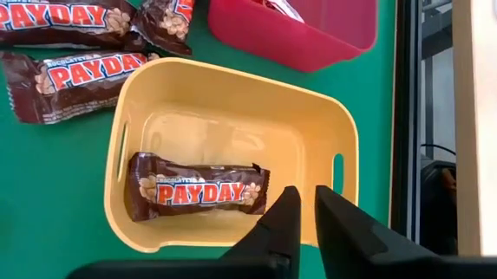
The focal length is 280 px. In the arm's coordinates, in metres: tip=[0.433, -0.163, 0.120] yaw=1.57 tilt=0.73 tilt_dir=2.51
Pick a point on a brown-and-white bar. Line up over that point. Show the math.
Brown-and-white bar: pixel (198, 190)
Going straight down, the gripper lands at: (221, 208)
Error right in the image: about -0.021 m
Error up in the image: about 0.011 m
Image right, in the arm's axes = (cos(yaw), sin(yaw)) = (cos(1.57), sin(1.57)) = (0.001, 1.000)
Image up, in the arm's axes = (-sin(yaw), cos(yaw)) = (-1.000, 0.001)
Move = error right * image right + error up * image up = -0.021 * (0.001, 1.000) + 0.011 * (-1.000, 0.001) = (-0.011, -0.021) m
Target = tip + move = (0.433, -0.163) + (-0.011, -0.021) = (0.422, -0.184) m
Length of the move = sqrt((-0.011)^2 + (-0.021)^2) = 0.024 m
Lined up to begin with (within 0.02 m)? 0.024 >= 0.02, so no
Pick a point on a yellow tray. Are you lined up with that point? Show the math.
Yellow tray: pixel (232, 156)
Going straight down, the gripper lands at: (221, 208)
Error right in the image: about 0.009 m
Error up in the image: about 0.041 m
Image right, in the arm's axes = (cos(yaw), sin(yaw)) = (cos(1.57), sin(1.57)) = (0.001, 1.000)
Image up, in the arm's axes = (-sin(yaw), cos(yaw)) = (-1.000, 0.001)
Move = error right * image right + error up * image up = 0.009 * (0.001, 1.000) + 0.041 * (-1.000, 0.001) = (-0.041, 0.009) m
Target = tip + move = (0.433, -0.163) + (-0.041, 0.009) = (0.392, -0.154) m
Length of the move = sqrt((-0.041)^2 + 0.009^2) = 0.042 m
Lined up (within 0.02 m)? 0.042 >= 0.02, so no
